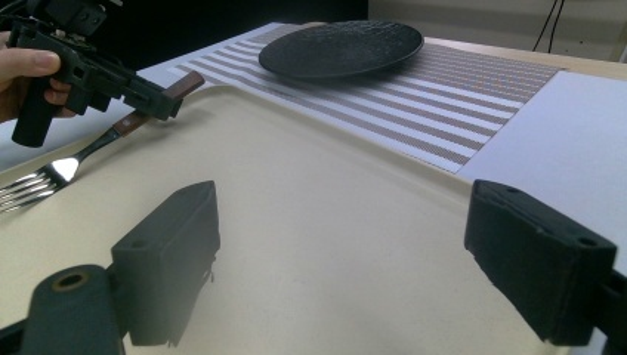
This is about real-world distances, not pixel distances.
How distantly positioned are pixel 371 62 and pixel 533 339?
0.32m

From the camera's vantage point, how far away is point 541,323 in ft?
0.23

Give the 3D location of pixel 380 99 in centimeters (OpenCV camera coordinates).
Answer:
(6.8, -7.8, 32.4)

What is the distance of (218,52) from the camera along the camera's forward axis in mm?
523

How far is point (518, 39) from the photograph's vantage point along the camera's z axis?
1234 mm

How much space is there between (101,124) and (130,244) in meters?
0.37

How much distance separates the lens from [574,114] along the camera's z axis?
26.2 centimetres

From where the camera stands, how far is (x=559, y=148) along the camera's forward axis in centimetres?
23.2

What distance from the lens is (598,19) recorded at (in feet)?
3.54

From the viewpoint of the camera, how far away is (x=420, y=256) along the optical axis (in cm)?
17.4

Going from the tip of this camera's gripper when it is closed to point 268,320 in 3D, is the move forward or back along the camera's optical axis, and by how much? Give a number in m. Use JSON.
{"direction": "forward", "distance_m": 0.045}

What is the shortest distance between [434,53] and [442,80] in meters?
0.08

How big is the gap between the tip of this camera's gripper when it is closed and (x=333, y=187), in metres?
0.12

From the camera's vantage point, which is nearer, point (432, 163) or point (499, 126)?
point (432, 163)

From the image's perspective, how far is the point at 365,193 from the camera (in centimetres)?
21.7

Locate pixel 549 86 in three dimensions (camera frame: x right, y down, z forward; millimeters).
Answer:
(225, -86, 304)

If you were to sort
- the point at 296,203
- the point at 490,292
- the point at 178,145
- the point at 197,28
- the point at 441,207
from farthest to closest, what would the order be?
the point at 197,28 > the point at 178,145 > the point at 296,203 > the point at 441,207 > the point at 490,292

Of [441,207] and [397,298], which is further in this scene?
[441,207]

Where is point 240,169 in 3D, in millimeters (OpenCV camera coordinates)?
(-58, -6, 258)

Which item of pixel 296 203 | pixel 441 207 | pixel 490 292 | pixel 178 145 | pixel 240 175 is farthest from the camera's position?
pixel 178 145

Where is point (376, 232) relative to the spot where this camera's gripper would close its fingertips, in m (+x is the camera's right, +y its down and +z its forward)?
(0.029, 0.027, 0.078)

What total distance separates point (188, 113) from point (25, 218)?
16.9cm

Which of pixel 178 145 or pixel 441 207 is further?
pixel 178 145

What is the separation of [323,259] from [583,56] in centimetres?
144.8

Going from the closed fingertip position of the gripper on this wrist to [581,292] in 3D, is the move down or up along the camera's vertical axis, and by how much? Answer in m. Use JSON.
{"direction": "down", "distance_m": 0.016}

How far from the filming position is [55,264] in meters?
0.20

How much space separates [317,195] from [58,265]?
0.17 metres
